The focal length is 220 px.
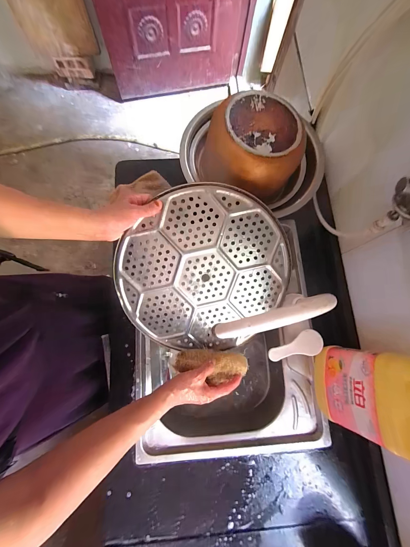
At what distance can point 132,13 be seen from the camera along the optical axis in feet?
3.729

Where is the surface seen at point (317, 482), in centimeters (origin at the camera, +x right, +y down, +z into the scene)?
(23.5, 43.5, 46.8)

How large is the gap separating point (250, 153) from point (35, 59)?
5.526ft

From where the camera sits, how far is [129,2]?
1.095 metres

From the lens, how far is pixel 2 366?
0.243 meters

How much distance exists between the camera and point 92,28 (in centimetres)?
117.6

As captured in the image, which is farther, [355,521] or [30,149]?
[30,149]

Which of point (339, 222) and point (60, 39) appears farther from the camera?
point (60, 39)

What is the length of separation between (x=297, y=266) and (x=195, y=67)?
5.310ft

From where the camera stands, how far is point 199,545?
1.444 ft

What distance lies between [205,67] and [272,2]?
19.65 inches

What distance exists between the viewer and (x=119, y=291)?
0.480 metres

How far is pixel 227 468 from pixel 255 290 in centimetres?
37.9

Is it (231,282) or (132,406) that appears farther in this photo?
(231,282)

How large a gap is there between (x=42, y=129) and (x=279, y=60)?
1375mm

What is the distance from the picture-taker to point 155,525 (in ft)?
1.474

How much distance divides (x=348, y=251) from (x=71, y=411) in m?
0.713

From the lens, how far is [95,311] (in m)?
0.584

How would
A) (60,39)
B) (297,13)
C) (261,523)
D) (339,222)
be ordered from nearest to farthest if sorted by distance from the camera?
(261,523) < (339,222) < (297,13) < (60,39)

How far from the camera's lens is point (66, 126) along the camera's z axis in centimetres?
137.5

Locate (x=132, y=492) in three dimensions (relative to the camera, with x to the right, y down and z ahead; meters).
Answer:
(-0.148, 0.448, 0.461)

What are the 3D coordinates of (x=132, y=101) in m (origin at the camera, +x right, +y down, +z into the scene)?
(-0.492, -1.162, 1.518)

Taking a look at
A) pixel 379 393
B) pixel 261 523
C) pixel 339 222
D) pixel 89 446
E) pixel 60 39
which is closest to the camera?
pixel 89 446
